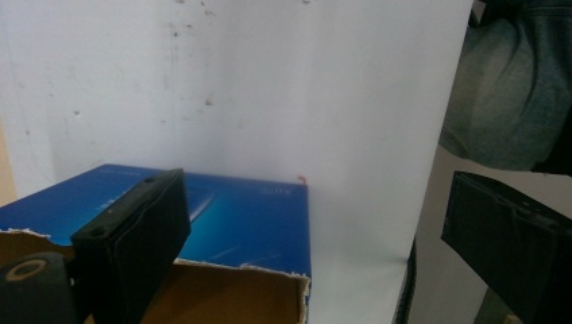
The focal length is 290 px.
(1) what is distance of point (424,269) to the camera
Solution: 1.134 meters
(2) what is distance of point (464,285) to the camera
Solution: 1.144 meters
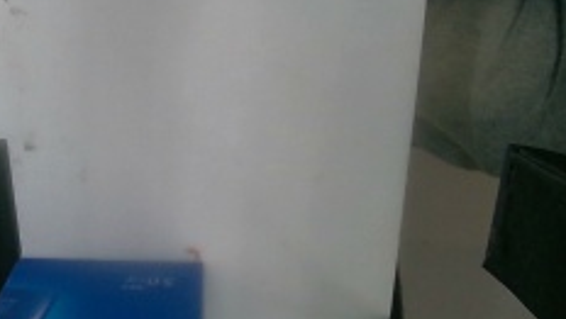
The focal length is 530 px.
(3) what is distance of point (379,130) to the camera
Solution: 0.366 meters
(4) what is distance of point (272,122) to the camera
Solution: 0.354 meters
